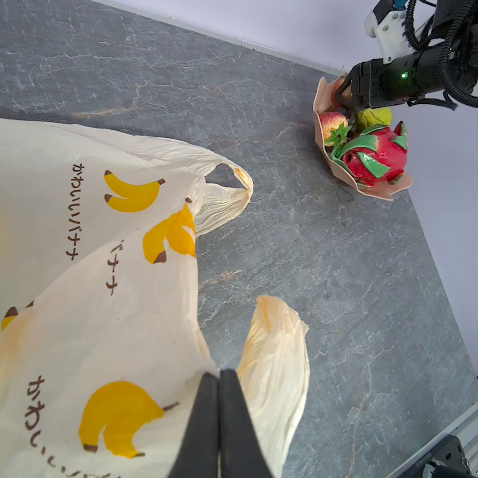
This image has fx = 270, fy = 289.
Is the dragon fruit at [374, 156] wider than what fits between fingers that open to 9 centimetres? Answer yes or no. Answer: Yes
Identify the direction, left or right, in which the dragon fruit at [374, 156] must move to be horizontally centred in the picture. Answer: Left
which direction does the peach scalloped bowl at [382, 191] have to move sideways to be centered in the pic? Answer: Left
